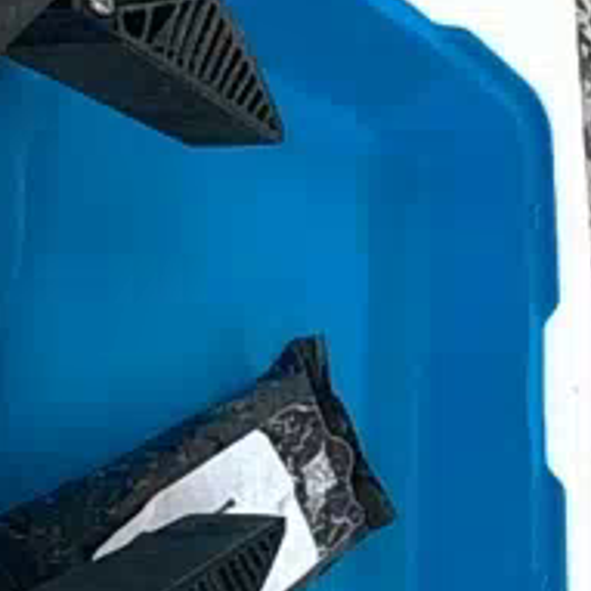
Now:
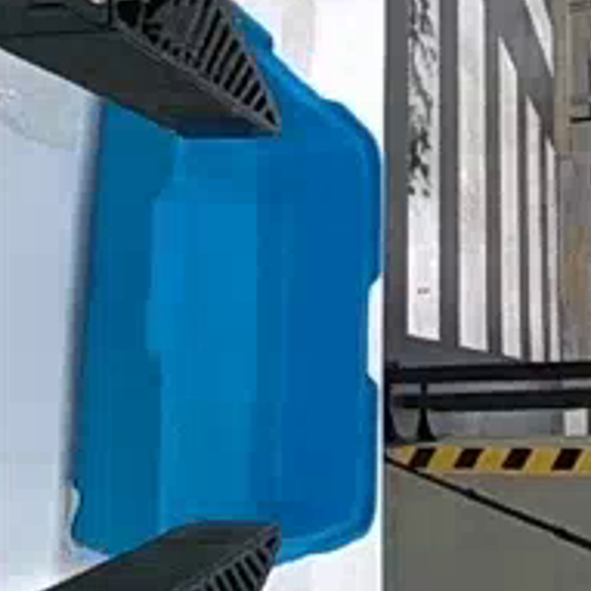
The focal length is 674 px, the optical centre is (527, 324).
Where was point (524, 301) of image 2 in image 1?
out of view
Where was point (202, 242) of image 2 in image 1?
[258, 253]
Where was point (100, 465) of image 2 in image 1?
out of view
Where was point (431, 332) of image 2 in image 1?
out of view
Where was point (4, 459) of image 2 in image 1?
out of view
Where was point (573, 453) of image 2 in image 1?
out of view
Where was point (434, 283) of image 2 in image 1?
out of view
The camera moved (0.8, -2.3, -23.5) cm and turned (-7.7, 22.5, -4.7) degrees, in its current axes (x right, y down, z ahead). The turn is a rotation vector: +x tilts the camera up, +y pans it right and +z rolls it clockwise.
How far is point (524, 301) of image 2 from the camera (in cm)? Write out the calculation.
Match in image 1: out of view, so can't triangulate
Depth by eye ~ 511.3 cm
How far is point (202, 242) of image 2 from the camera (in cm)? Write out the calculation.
Match in image 1: (258, 253)
Lens distortion: small
Without the rotation = (258, 253) rotated by (7.7, -22.5, 4.7) degrees = (-132, 79)
Parallax in x = -132 - 202 = -334 px
Pixels from centre = -132 - 527 = -659 px
Depth = (focal length * move right - pixels from centre * move ahead) / parallax = (674 * 0.8 - (-659) * (-23.5)) / (-334) = (539.2 - 15486.5) / (-334) = -14947.3 / (-334) = 44.8 cm
